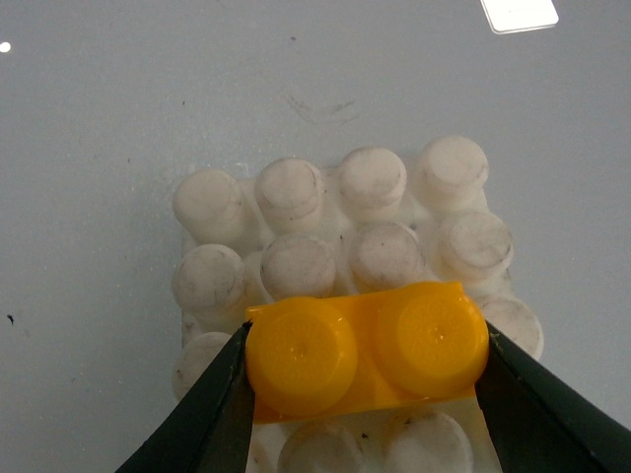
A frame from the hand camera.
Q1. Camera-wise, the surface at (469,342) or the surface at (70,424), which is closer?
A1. The surface at (469,342).

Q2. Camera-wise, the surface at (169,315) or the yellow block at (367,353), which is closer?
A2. The yellow block at (367,353).

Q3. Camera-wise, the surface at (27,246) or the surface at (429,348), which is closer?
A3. The surface at (429,348).

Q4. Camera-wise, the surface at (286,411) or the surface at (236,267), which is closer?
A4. The surface at (286,411).

